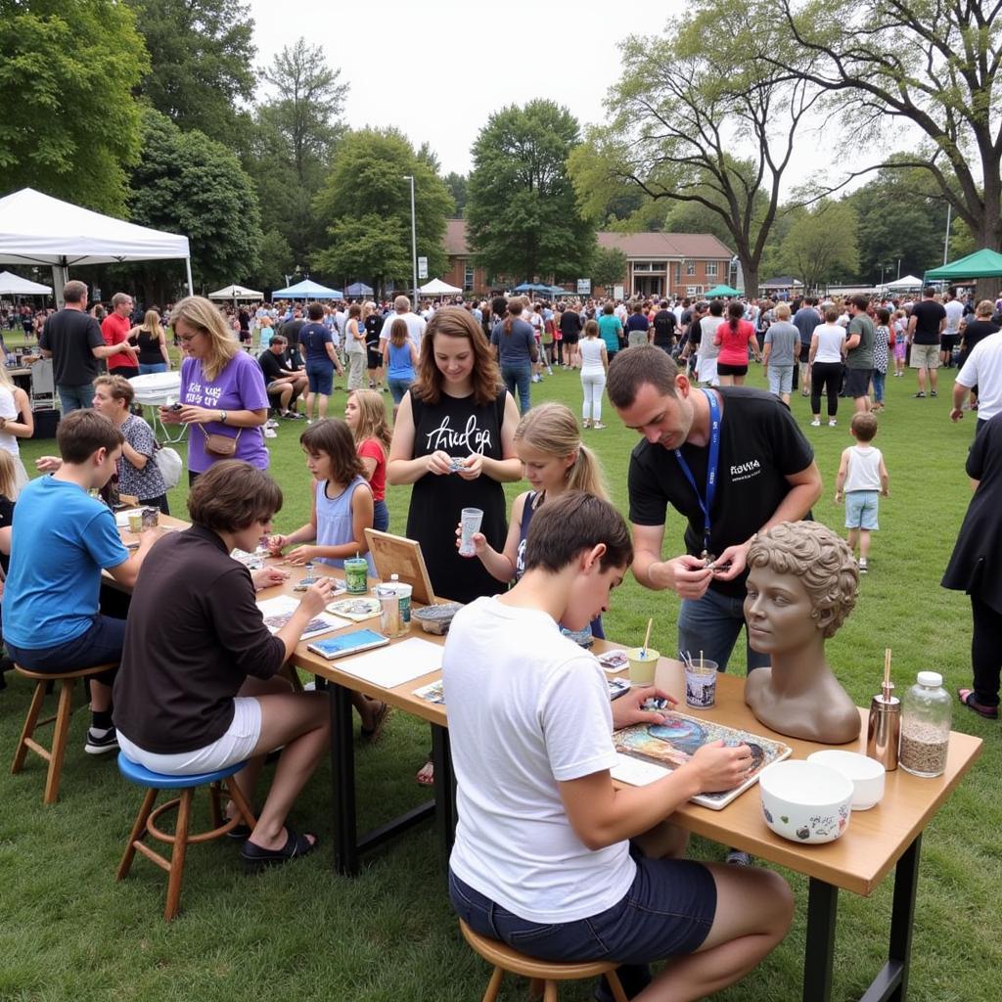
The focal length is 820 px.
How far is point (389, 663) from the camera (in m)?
2.850
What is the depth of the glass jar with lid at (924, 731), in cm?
200.4
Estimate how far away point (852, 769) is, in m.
1.890
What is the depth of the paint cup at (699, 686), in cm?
242.2
